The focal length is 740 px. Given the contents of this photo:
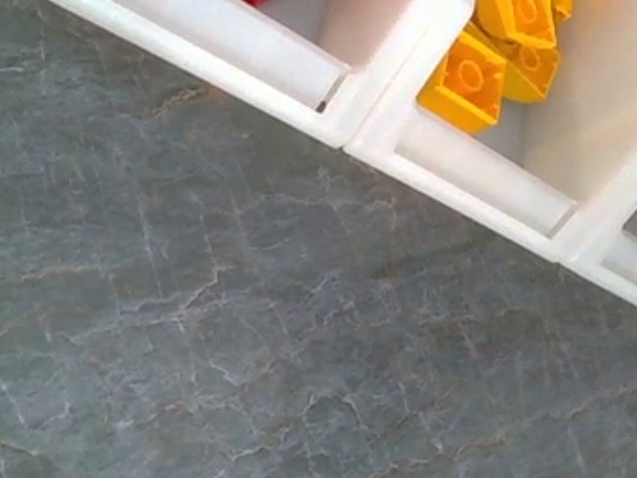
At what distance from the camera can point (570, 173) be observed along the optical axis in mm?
327

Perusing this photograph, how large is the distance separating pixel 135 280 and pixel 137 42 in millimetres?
77

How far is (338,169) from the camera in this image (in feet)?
1.008

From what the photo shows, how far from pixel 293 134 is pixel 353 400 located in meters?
0.108

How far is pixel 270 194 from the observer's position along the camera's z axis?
0.288 m

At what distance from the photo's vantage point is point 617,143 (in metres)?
0.308

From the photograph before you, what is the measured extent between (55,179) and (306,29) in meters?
0.124

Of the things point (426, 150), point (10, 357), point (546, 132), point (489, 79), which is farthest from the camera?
point (546, 132)

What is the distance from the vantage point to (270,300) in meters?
0.277

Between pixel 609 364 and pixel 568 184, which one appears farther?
pixel 609 364

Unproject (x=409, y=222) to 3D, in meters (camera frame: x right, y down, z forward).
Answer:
(0.040, -0.007, 0.320)

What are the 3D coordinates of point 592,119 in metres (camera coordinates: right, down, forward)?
(0.126, -0.055, 0.329)

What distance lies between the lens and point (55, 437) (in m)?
0.229

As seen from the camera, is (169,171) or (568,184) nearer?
(169,171)

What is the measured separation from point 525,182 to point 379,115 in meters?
0.074

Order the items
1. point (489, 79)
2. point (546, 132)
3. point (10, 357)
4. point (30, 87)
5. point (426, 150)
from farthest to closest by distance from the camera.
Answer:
point (546, 132), point (489, 79), point (426, 150), point (30, 87), point (10, 357)

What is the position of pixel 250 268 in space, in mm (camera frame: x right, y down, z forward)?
(-24, 11, 276)

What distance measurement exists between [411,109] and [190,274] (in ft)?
0.324

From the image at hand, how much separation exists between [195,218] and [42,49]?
0.074 meters

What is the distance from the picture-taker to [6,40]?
0.251m

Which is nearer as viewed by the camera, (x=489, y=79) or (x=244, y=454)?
(x=244, y=454)

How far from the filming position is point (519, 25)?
32.5 cm

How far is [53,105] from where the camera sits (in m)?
0.253
